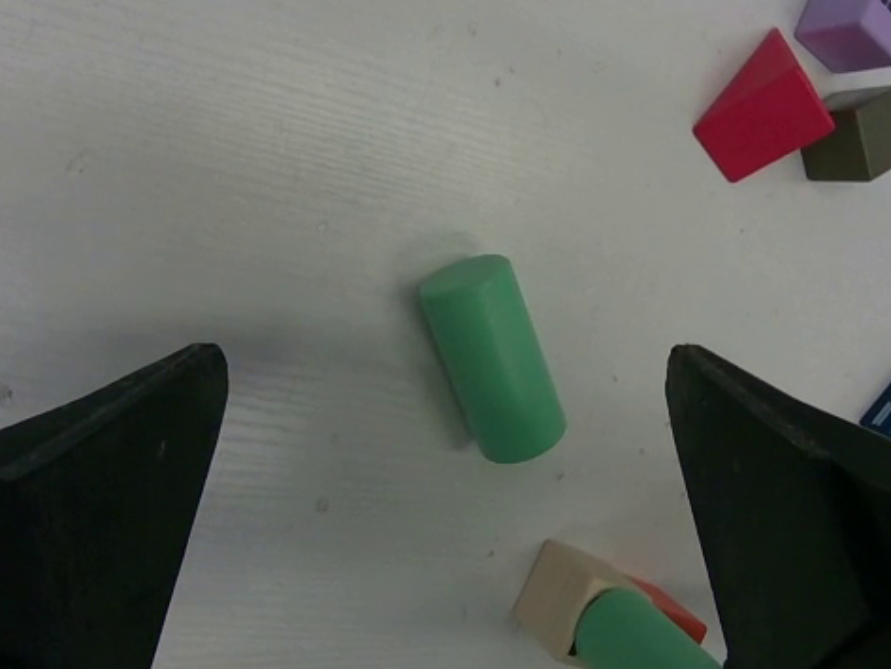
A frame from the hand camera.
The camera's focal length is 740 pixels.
Operator: After the wrist spins the camera half a turn around its viewing axis, where would the tan cube seen at (x=569, y=577) be relative to the dark olive cube seen at (x=871, y=140): right or left?
Robot: right
Operator: If this photo were printed on thin paper and held up to a light, would the tan cube seen at (x=569, y=577) look to the left or right of the dark olive cube seen at (x=871, y=140) when seen from the front?
Robot: left
